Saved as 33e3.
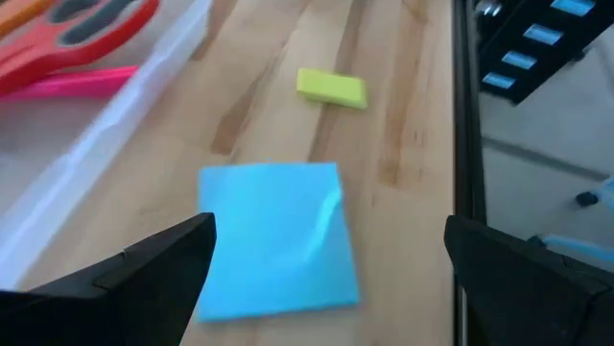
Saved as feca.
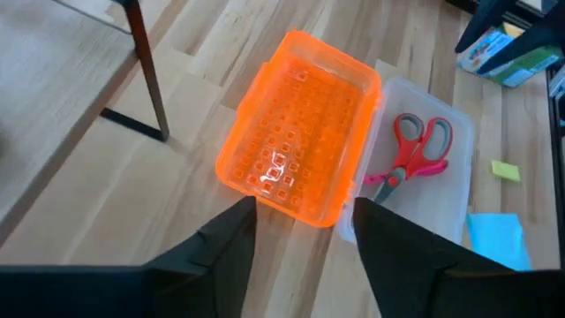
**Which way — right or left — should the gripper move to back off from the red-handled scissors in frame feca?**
left

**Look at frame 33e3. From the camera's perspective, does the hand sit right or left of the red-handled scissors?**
right

